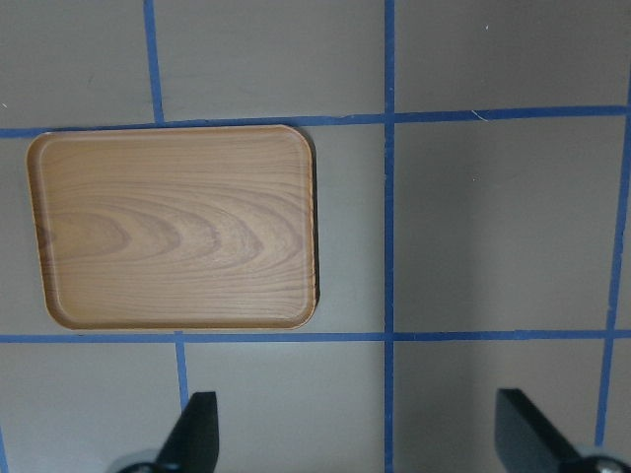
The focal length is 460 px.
estimated depth of the spot at pixel column 565, row 116 (mm): 464
distance camera to the spot at pixel column 268, row 241 (mm): 504
depth of the spot at pixel column 194, row 59 (mm): 472
measured depth of the spot at pixel column 47, row 109 (mm): 489
the spot at pixel column 577, row 278 depth from viewpoint (mm): 495
the spot at pixel column 482, row 294 z-depth (mm): 504
